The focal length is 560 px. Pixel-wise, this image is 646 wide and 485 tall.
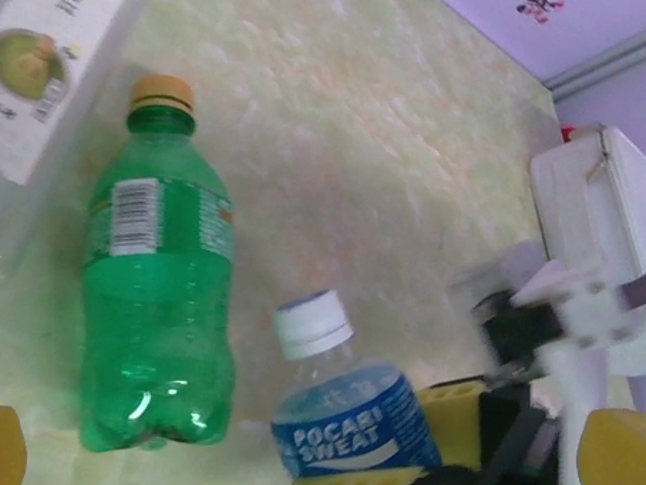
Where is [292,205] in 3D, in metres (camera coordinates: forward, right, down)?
(0.350, -0.019, -0.023)

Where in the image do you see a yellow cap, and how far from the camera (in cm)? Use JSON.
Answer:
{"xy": [162, 91], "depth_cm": 24.8}

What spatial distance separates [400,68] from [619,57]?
46.5cm

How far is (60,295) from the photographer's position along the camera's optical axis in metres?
0.229

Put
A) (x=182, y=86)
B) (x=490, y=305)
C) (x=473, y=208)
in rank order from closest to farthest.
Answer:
(x=490, y=305) → (x=182, y=86) → (x=473, y=208)

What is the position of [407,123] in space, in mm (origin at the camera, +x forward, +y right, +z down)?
(488, 73, -104)

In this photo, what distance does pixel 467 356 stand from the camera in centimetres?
44.5

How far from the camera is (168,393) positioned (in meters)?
0.193

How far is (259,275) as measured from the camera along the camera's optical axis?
313 mm

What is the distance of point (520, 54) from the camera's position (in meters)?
0.795

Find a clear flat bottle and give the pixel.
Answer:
[10, 70]

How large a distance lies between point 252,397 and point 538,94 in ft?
2.162

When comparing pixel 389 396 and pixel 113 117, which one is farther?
pixel 113 117

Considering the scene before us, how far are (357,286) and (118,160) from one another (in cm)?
19.2

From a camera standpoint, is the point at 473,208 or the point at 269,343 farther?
the point at 473,208

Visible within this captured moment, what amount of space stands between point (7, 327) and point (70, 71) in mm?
101

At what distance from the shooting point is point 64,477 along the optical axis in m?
0.211

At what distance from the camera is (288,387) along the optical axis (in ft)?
0.999

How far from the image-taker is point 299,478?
22.6 centimetres
